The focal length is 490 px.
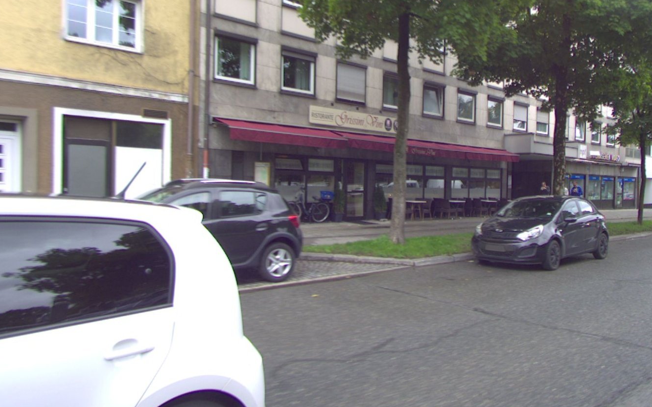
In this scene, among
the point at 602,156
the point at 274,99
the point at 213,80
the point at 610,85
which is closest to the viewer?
the point at 213,80

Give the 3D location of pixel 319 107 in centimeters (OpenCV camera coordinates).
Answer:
(-17, -315, 1652)

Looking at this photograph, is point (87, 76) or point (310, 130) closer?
point (87, 76)

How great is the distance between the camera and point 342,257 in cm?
1009

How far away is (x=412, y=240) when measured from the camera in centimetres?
1143

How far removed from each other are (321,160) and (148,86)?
6.11m

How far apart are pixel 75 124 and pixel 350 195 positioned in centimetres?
970

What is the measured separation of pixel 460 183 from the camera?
84.1 ft

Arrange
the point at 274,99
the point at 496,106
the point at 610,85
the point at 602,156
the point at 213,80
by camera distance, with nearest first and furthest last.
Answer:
the point at 213,80 → the point at 274,99 → the point at 610,85 → the point at 496,106 → the point at 602,156

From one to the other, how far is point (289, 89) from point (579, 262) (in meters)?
9.96

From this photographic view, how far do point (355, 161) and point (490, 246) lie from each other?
343 inches

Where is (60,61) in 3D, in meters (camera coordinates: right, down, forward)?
(-6.27, -3.24, 11.91)

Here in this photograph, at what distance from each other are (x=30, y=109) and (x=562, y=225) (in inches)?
472

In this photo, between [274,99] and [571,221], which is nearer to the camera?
[571,221]

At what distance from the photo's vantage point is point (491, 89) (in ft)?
74.1

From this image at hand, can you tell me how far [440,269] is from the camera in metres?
9.32

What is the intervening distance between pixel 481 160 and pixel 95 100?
53.8 ft

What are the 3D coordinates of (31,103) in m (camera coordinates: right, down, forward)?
(-6.75, -2.21, 11.61)

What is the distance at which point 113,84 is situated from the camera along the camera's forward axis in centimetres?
1261

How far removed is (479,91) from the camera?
865 inches

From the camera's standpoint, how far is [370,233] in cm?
1373

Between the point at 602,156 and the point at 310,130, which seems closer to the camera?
the point at 310,130

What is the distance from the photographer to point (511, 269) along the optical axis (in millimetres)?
9333
